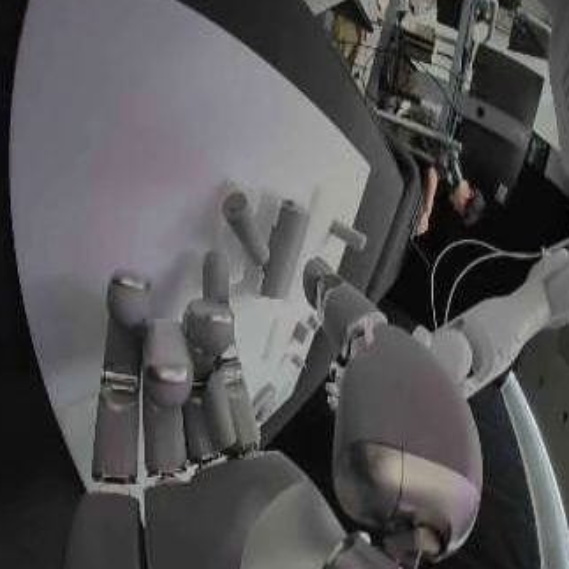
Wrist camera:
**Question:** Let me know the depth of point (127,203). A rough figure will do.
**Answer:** 9 centimeters

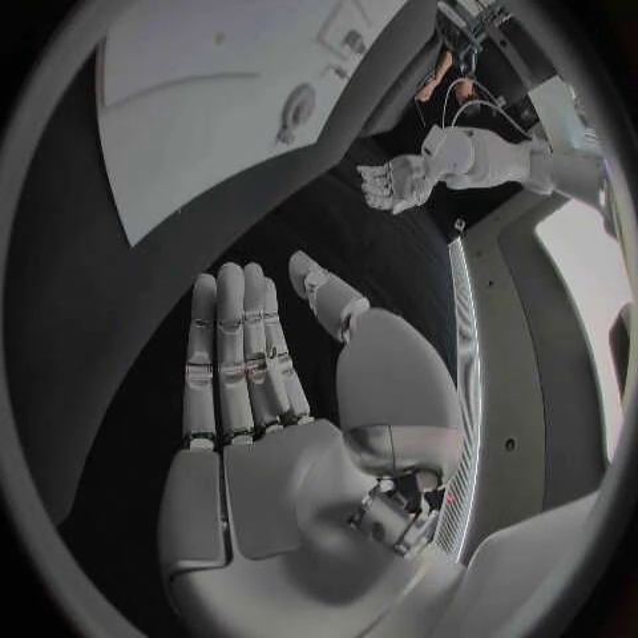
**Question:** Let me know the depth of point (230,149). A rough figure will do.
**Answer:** 16 centimeters

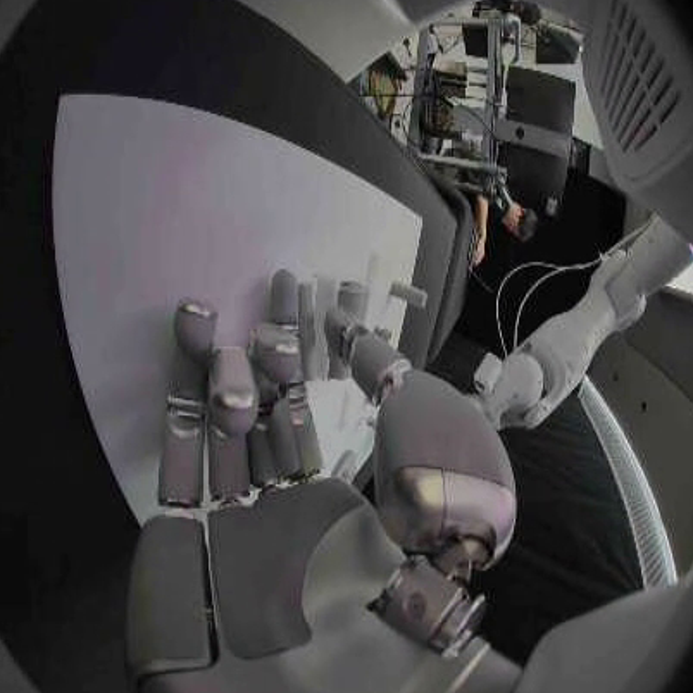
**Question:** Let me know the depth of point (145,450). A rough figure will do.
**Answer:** 9 centimeters

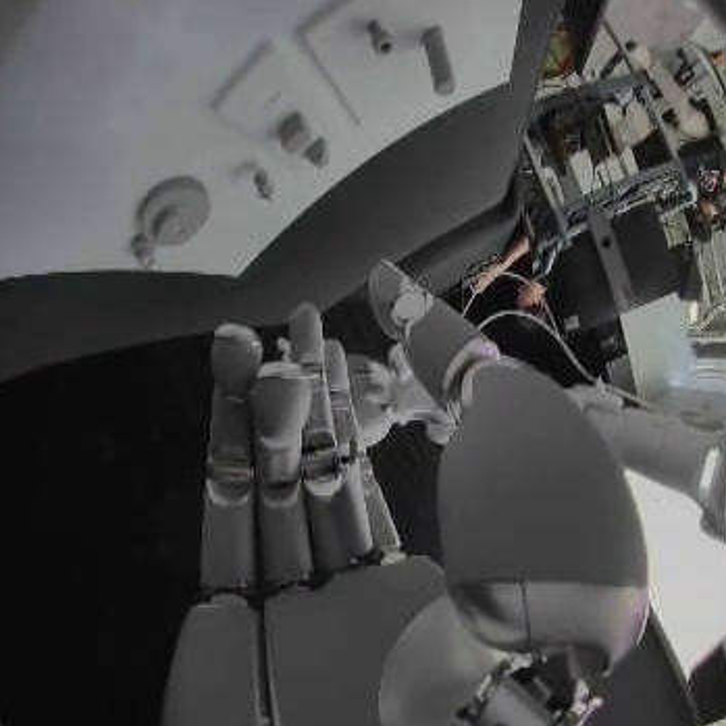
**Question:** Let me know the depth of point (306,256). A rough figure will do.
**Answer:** 45 centimeters

